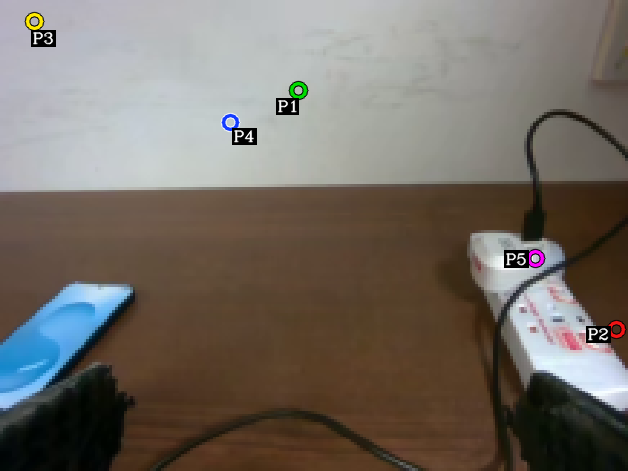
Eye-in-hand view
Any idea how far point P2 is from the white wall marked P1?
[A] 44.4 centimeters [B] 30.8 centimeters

A

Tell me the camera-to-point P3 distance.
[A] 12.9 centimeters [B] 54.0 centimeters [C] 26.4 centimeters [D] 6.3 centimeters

B

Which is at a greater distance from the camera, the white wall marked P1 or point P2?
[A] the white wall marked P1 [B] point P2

A

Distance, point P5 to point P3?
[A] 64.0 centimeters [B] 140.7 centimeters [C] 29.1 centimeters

A

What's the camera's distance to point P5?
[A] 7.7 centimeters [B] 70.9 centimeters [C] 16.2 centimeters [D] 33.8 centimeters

D

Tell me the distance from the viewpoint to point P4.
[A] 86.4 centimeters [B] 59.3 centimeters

B

